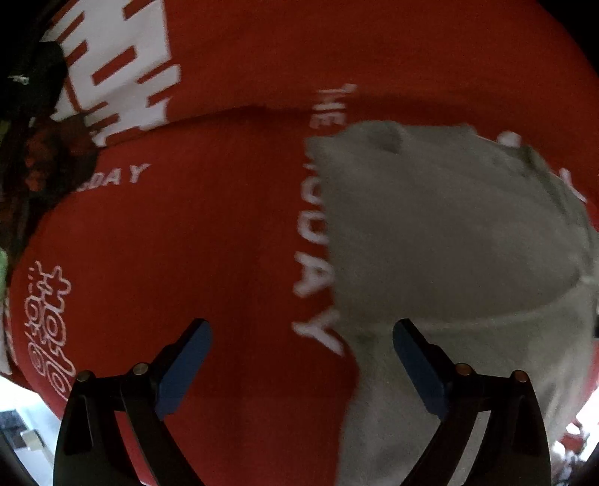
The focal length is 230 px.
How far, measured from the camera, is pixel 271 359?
0.153m

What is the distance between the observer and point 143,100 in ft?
0.604

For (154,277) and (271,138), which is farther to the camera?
(271,138)

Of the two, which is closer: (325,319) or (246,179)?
(325,319)

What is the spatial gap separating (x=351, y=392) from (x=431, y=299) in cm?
8.2

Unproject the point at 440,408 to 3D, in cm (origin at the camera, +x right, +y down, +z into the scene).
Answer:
(5.0, 5.5, 5.8)

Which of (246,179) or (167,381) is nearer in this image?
(167,381)

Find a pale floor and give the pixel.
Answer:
(41,417)

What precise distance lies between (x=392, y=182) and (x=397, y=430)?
179 mm

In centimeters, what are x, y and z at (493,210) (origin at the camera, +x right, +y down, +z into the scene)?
(17.2, -3.9, 15.2)

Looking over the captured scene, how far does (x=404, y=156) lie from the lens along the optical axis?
0.168 metres

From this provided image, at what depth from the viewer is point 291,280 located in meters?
0.166

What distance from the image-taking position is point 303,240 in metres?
0.172

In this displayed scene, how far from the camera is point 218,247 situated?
17.6 centimetres

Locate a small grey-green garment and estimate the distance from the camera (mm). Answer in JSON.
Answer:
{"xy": [449, 231], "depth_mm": 147}

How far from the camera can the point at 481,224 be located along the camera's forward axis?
149 millimetres

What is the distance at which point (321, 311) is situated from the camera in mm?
156

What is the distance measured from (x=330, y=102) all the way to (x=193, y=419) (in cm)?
32.0

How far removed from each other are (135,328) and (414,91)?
1.142 feet
